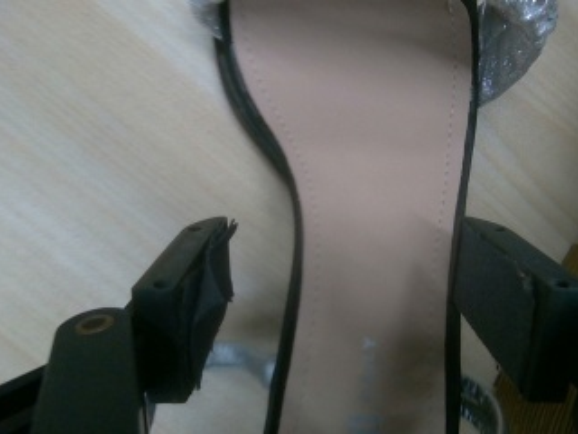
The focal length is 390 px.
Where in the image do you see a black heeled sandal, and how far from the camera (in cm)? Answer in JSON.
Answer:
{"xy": [367, 181], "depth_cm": 12.7}

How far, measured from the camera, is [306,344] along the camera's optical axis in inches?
4.95

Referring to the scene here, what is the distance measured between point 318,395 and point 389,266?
47 mm

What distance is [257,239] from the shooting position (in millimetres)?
144

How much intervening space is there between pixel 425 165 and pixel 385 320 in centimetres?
5.2

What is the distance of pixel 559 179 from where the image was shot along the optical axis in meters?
0.14

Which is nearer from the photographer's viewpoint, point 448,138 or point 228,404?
point 448,138

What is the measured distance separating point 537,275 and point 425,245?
58mm

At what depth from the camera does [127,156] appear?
0.14m

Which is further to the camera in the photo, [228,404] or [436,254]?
[228,404]

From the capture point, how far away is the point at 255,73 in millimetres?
135

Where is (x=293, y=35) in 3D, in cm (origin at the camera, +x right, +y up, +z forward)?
(0.2, 6.2, 13.5)

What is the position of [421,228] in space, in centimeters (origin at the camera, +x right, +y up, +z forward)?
(4.3, -0.4, 12.5)

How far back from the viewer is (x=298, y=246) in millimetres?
127

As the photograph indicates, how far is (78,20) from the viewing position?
139 mm

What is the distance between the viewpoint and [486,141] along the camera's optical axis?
5.45 inches

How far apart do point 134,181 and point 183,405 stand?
85 mm
